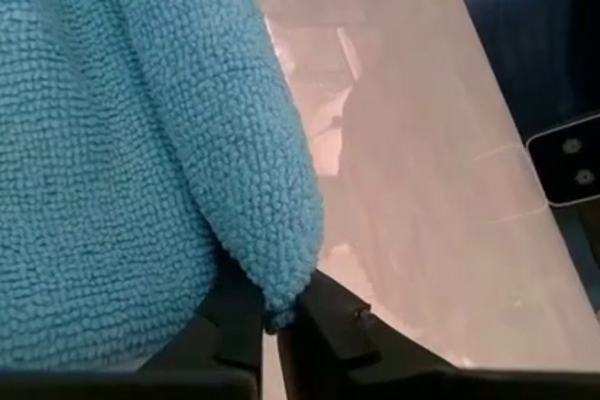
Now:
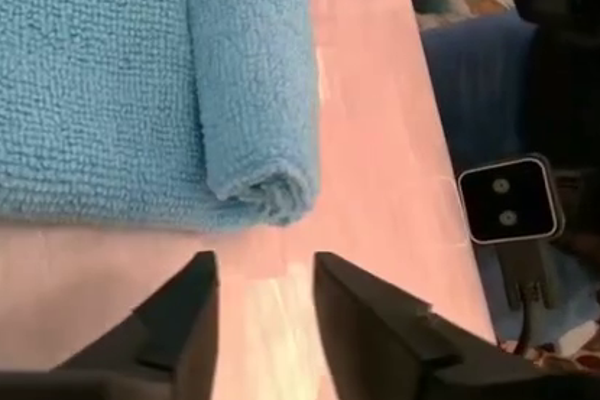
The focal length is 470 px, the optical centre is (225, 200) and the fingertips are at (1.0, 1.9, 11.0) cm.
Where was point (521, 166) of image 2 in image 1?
[591, 124]
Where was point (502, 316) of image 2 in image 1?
[591, 283]
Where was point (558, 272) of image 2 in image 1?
out of view
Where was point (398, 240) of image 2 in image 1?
[470, 217]
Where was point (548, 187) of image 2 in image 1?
out of view
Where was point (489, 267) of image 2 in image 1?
[571, 230]
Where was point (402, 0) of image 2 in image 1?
out of view
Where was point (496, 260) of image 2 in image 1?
[577, 221]
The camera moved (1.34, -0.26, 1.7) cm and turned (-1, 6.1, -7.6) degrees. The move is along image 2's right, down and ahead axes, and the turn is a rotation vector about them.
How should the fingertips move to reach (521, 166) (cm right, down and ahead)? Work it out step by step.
Same point in image 1: (591, 124)
Lens distortion: small
Without the rotation = (591, 124) rotated by (1, -6.1, 7.6) degrees = (524, 164)
Disparity in x = 524 − 521 = 3 px, too small to triangulate
Depth ≈ 25.9 cm
Right of the camera ≈ 16.5 cm
Down from the camera ≈ -1.9 cm
Offset = (right, down, depth) − fingertips = (16.5, -1.9, 25.9) − (1.0, 1.9, 11.0) = (15.5, -3.8, 14.9) cm
Is that point where the fingertips would close? no
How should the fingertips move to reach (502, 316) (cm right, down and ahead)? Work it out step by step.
Same point in image 1: (591, 283)
Lens distortion: small, but the shift is too small to rely on once the turn is undone
Depth ≈ 27.6 cm
Right of the camera ≈ 16.5 cm
Down from the camera ≈ 6.9 cm
Offset = (right, down, depth) − fingertips = (16.5, 6.9, 27.6) − (1.0, 1.9, 11.0) = (15.5, 5.0, 16.6) cm
Is that point where the fingertips would close? no
